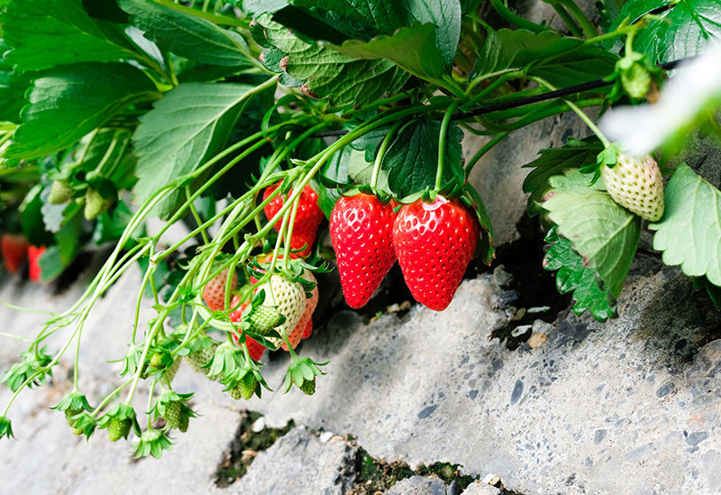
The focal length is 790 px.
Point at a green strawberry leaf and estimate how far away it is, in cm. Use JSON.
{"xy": [334, 69], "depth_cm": 32.1}
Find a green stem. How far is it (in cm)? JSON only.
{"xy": [442, 142], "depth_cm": 33.8}
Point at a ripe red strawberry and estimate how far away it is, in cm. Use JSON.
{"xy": [434, 248], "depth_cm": 32.3}
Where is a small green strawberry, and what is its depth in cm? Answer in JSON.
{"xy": [635, 185], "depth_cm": 29.2}
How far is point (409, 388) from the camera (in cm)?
41.5
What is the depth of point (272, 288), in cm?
34.0
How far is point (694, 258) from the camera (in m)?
0.292
